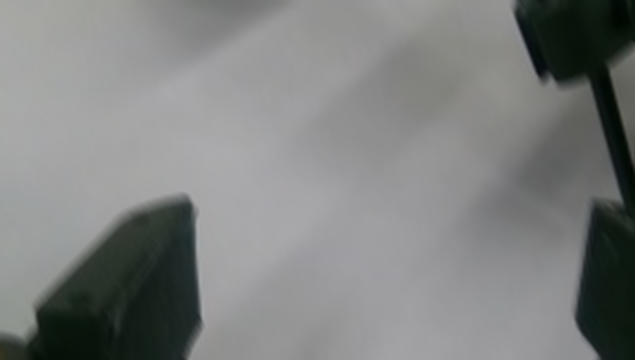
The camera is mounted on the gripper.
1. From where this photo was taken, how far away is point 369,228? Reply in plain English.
The z-distance from the camera to point 369,228 is 199 mm.
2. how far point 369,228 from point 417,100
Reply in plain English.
The distance separating point 369,228 and point 417,100 is roughly 70 mm.
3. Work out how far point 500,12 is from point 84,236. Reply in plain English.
The segment joining point 500,12 and point 84,236 has a length of 224 mm.
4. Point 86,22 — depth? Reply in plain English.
The depth of point 86,22 is 233 mm.
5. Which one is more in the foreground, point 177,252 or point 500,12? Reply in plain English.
Looking at point 177,252 and point 500,12, what sits nearer the lens is point 177,252.
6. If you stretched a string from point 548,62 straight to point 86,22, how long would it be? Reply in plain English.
The actual distance between point 548,62 and point 86,22 is close to 172 mm.
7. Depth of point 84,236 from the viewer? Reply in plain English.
The depth at point 84,236 is 178 mm.
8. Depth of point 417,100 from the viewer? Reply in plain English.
Looking through the camera, point 417,100 is about 244 mm away.
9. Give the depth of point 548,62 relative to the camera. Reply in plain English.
Point 548,62 has a depth from the camera of 161 mm.
